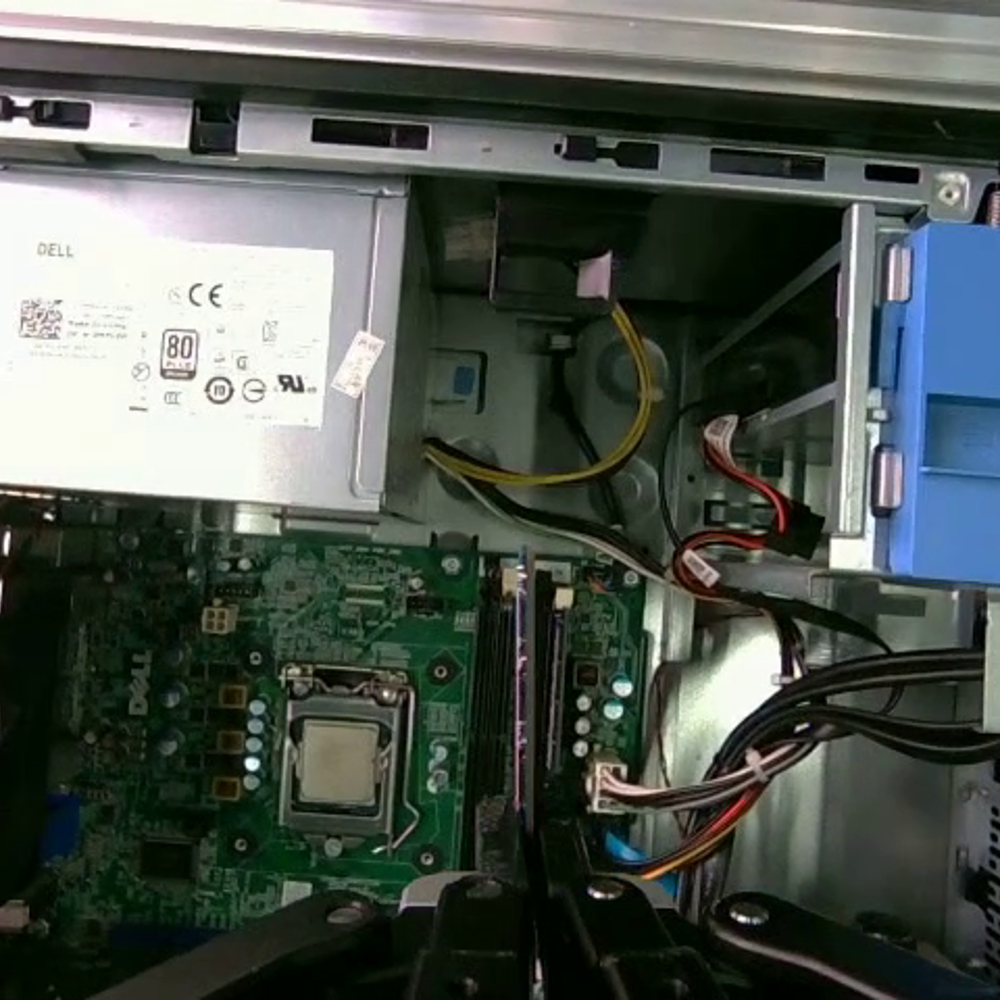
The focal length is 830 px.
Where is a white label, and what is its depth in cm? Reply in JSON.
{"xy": [351, 376], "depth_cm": 19.5}
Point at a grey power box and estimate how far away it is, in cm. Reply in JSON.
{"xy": [148, 332], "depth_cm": 19.6}
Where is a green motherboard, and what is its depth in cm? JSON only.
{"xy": [267, 692], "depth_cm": 33.1}
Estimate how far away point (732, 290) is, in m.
0.291
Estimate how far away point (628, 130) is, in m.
0.188
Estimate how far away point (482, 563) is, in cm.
33.3
